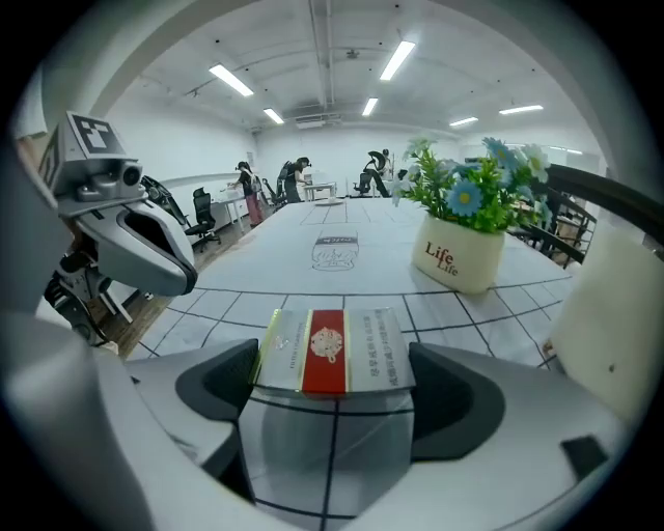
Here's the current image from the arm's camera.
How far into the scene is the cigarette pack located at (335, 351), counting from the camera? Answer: 0.06 m
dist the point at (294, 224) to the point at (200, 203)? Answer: 3.21 m
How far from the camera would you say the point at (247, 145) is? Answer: 4.05 m
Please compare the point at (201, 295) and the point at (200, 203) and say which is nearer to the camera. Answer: the point at (201, 295)
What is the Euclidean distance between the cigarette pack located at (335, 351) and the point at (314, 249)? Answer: 0.24 m
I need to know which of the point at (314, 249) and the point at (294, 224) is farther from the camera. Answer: the point at (294, 224)
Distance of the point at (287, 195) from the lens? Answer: 3.15 m
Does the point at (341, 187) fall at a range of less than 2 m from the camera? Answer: no
